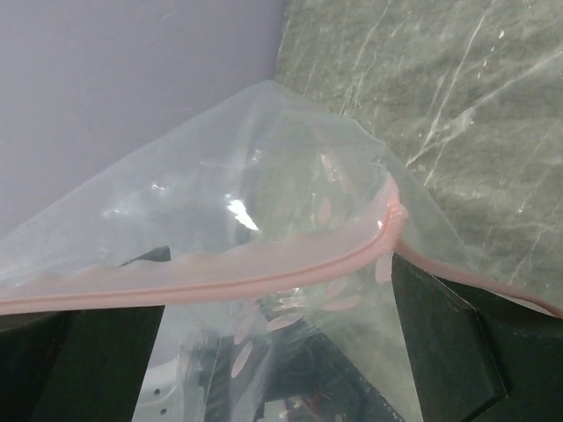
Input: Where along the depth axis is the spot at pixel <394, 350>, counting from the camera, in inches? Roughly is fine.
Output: 14 inches
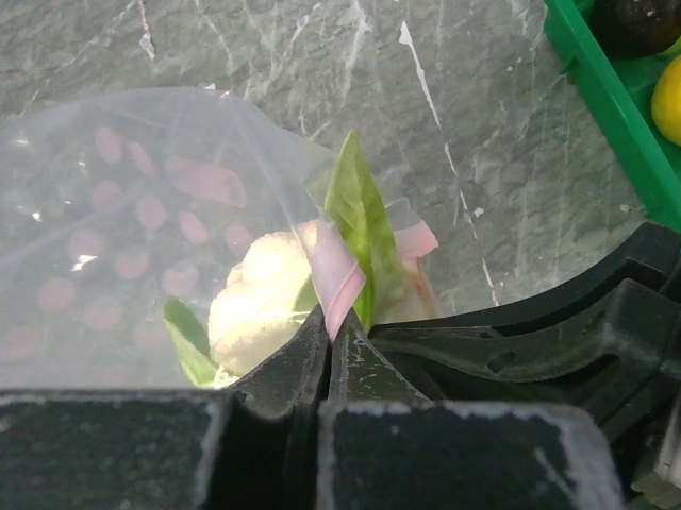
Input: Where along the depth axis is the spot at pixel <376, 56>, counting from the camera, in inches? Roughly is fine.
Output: 15 inches
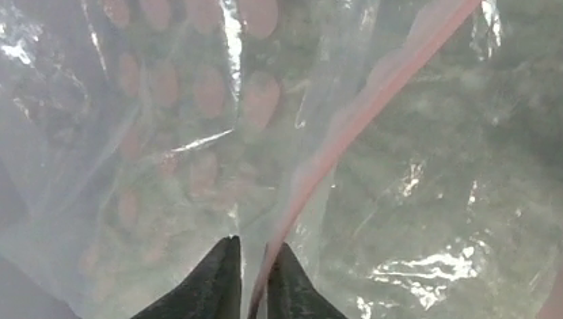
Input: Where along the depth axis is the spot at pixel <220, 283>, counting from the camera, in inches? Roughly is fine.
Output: 4 inches
